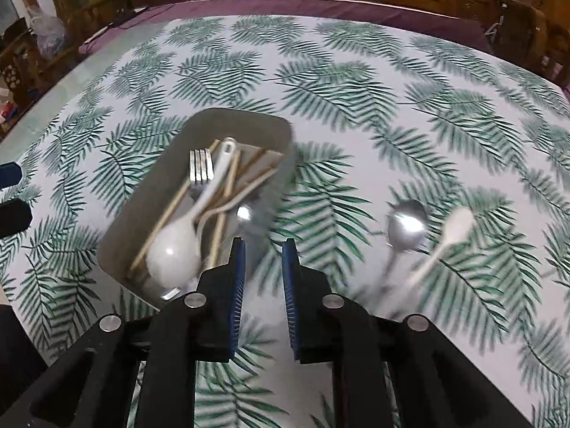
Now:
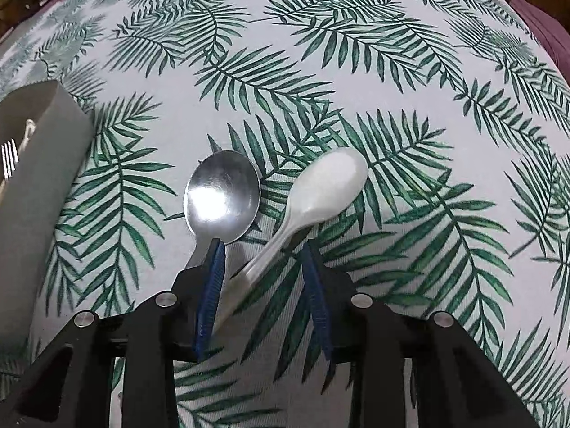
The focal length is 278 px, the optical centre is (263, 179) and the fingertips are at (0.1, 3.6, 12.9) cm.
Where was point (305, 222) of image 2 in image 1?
[448, 244]
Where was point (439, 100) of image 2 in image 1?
[511, 182]
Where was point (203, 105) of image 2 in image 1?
[382, 165]
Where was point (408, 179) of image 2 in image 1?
[493, 227]
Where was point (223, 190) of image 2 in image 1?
[419, 222]
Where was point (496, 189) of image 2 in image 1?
[536, 239]
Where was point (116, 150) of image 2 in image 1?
[322, 182]
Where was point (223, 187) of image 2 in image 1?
[419, 221]
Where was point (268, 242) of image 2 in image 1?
[430, 254]
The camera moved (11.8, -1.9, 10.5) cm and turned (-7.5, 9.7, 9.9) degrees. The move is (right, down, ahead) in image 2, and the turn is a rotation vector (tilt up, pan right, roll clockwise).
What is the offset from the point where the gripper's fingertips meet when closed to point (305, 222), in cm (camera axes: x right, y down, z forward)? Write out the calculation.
In image 1: (448, 244)
Lens distortion: too large to triangulate
Depth by eye ≈ 13.9 cm
Right of the camera = (x − centre x) × depth / focal length = (305 − 263) × 13.9 / 278 = 2.1 cm
Down from the camera = (y − centre y) × depth / focal length = (222 − 179) × 13.9 / 278 = 2.2 cm
From the fingertips = (right, down, depth) − fingertips = (2.1, 2.2, 13.9) − (0.1, 3.6, 12.9) = (2.0, -1.4, 1.0) cm
Is that point where the fingertips would close? maybe
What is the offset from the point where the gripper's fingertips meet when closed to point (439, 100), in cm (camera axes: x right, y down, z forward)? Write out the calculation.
In image 1: (511, 182)
Lens distortion: too large to triangulate
Depth by eye ≈ 17.5 cm
Right of the camera ≈ 13.4 cm
Down from the camera ≈ -6.0 cm
From the fingertips = (right, down, depth) − fingertips = (13.4, -6.0, 17.5) − (0.1, 3.6, 12.9) = (13.3, -9.6, 4.6) cm
Is that point where the fingertips would close? no
